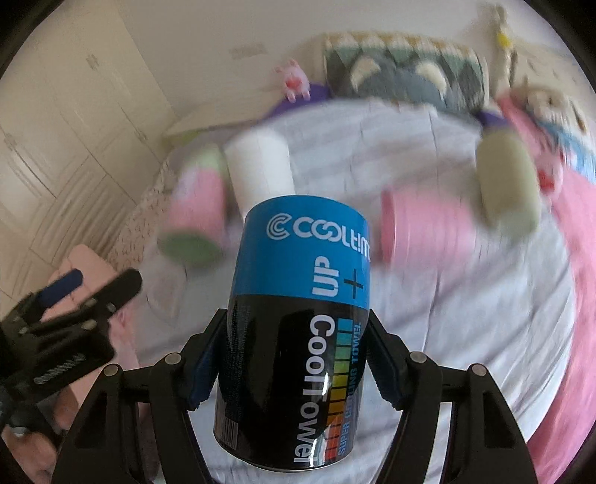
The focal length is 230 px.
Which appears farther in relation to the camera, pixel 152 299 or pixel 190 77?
pixel 190 77

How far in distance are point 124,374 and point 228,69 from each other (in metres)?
1.575

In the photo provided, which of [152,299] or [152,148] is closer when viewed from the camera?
[152,299]

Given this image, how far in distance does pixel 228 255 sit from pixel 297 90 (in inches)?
29.68

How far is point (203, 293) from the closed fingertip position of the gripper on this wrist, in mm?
122

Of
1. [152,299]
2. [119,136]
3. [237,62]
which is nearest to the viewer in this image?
[152,299]

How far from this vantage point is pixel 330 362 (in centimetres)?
6.8

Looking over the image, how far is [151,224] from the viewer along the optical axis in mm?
1017

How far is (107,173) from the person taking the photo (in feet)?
3.823

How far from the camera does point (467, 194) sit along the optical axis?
0.633ft

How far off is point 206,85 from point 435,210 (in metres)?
1.697

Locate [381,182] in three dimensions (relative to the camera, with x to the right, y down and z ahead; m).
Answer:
(0.096, -0.080, 0.230)

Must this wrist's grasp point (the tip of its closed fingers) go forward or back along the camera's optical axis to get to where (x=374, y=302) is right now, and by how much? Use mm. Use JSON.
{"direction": "forward", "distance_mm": 41}

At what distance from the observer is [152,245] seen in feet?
0.895

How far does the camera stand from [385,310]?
0.165m

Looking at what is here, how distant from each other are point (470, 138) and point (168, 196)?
1284 millimetres

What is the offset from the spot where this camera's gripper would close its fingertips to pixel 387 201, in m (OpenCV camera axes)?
(0.066, -0.075, 0.023)

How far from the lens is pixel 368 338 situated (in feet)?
0.288

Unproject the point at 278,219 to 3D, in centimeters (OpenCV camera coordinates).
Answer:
(-0.6, -1.3, 8.6)

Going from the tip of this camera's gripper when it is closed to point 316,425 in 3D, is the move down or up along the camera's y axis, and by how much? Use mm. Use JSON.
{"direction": "down", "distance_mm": 19}

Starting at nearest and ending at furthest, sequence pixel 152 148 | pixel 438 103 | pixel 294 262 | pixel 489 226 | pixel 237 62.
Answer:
pixel 294 262, pixel 489 226, pixel 438 103, pixel 237 62, pixel 152 148

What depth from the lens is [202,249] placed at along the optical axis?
0.667 feet

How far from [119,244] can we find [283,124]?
3.995ft

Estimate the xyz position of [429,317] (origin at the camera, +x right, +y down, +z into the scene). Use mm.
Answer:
(104, 48, 150)

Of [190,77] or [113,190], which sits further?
[113,190]

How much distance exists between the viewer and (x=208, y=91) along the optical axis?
4.044 feet

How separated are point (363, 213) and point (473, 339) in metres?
0.155
